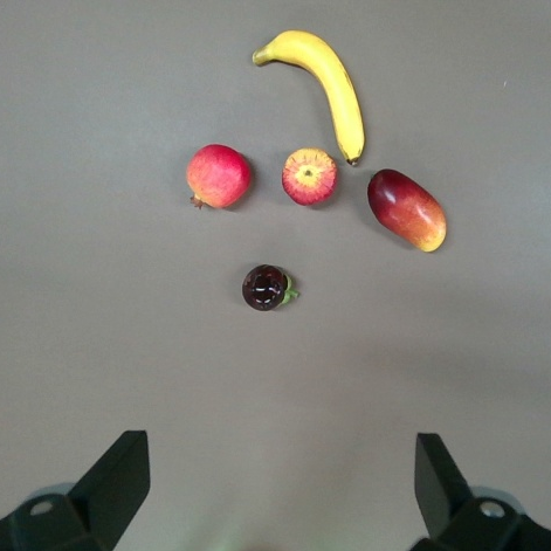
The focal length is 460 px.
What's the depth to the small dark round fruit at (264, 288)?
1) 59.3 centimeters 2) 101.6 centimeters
1)
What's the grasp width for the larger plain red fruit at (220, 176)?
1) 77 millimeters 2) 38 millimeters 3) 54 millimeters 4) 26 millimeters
1)
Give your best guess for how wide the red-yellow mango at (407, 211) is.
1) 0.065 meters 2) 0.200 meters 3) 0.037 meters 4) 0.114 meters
1)
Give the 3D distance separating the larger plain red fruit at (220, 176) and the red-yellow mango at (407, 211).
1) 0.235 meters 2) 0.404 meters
1)
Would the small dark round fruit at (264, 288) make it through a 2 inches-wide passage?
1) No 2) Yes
1)
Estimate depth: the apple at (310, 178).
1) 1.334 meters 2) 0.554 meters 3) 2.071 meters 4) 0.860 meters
2)
